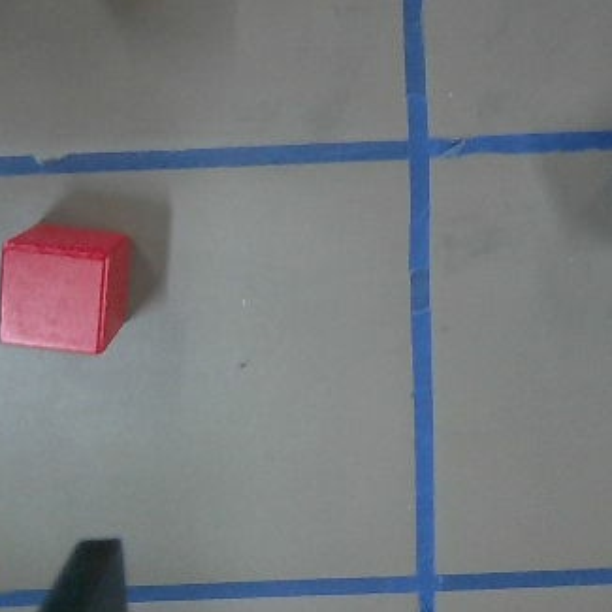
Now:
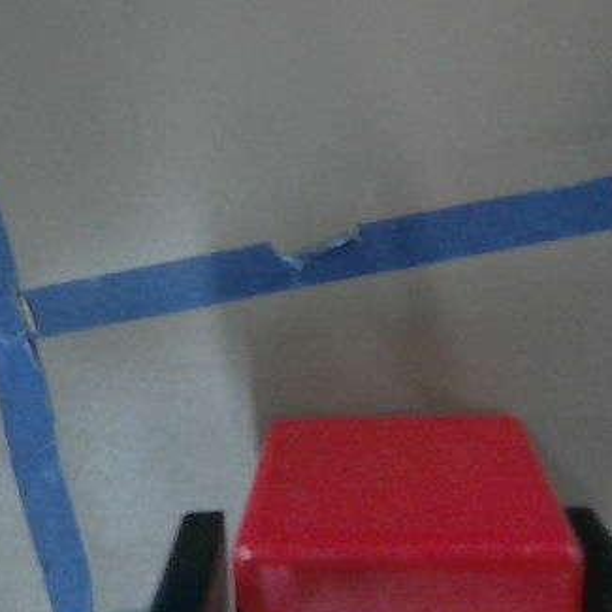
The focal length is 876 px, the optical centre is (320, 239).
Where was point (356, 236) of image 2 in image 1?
[67, 157]
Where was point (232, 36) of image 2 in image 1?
[29, 76]
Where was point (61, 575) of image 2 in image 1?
out of view
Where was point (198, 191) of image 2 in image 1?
[9, 131]
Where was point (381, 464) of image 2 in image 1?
[56, 235]
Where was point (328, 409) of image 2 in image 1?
[49, 223]
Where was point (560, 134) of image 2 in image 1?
[145, 132]
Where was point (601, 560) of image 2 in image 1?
on the gripper
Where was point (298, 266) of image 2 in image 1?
[44, 166]
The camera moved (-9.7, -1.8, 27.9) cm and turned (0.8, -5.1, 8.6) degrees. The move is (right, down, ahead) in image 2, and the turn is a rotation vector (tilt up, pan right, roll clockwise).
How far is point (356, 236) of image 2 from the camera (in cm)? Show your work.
Match in image 1: (67, 157)
Lens distortion: small
With the camera's turn undone = (67, 157) rotated by (-0.8, 5.1, -8.6) degrees = (141, 203)
Shift in x = 141 − 356 = -215 px
Pixels from centre = 141 − 320 = -179 px
Depth = (focal length × move right − pixels from centre × move ahead) / shift = (876 × (-9.7) − (-179) × 27.9) / (-215) = (-8497.2 − (-4994.1)) / (-215) = -3503.1 / (-215) = 16.3 cm
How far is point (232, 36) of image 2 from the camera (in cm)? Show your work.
Match in image 1: (29, 76)
Lens distortion: small
With the camera's turn undone = (29, 76) rotated by (-0.8, 5.1, -8.6) degrees = (94, 131)
Shift in x = 94 − 232 = -138 px
Pixels from centre = 94 − 320 = -226 px
Depth = (focal length × move right − pixels from centre × move ahead) / shift = (876 × (-9.7) − (-226) × 27.9) / (-138) = (-8497.2 − (-6305.4)) / (-138) = -2191.8 / (-138) = 15.9 cm
